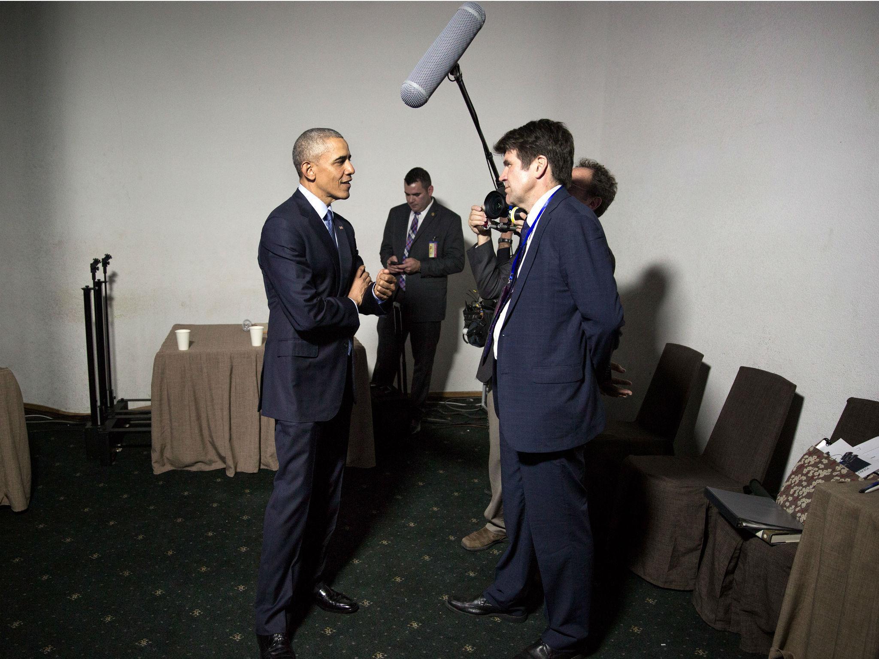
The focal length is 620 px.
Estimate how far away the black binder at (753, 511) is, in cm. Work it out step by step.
Edge pixels: (704, 490), (802, 528)
True size ≈ 35.3 cm
Apparent size = √((802 - 704)² + (528 - 490)²) = 105 px
Depth = focal length · true size / apparent size = 620 · 35.3 / 105 = 208.4 cm
